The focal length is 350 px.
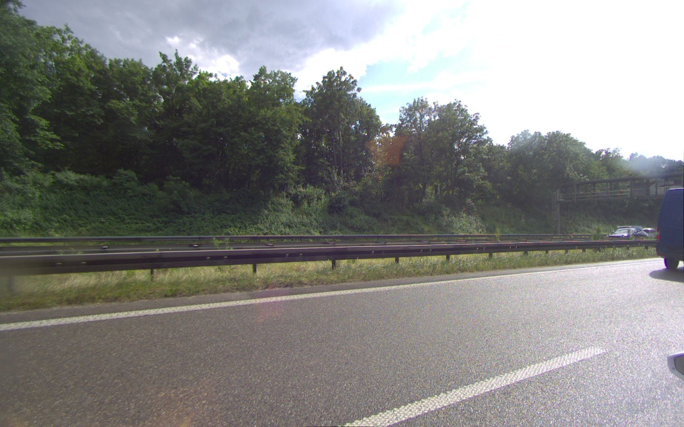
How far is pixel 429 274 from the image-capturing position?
29.7 feet

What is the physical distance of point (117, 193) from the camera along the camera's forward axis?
29.5m

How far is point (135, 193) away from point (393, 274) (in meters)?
28.9

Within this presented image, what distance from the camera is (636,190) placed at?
156ft

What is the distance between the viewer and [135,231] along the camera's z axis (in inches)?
1043

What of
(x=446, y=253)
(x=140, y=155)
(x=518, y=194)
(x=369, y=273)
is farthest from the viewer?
(x=518, y=194)

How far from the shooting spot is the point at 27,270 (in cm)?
554

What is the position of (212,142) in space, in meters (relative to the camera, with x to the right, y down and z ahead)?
(-12.53, -6.71, 33.26)

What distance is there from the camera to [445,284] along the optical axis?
766cm

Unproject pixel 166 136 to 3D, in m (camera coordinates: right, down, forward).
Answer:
(-19.39, -8.30, 38.19)

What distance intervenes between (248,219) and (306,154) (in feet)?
72.5

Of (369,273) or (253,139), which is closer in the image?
(369,273)

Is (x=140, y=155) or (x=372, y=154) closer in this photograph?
(x=140, y=155)

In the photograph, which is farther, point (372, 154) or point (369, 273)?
point (372, 154)

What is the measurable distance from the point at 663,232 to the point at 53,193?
119 ft

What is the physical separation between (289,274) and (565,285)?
20.6 ft

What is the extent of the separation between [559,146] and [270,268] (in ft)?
198

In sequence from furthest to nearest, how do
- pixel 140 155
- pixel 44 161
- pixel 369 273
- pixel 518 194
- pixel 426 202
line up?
pixel 518 194 > pixel 426 202 > pixel 140 155 > pixel 44 161 > pixel 369 273

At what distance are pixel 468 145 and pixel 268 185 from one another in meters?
28.3

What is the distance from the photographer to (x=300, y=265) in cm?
864

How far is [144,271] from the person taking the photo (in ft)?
25.5

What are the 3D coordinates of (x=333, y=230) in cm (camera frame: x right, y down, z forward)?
(-107, 135, 3507)

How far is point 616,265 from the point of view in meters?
12.0
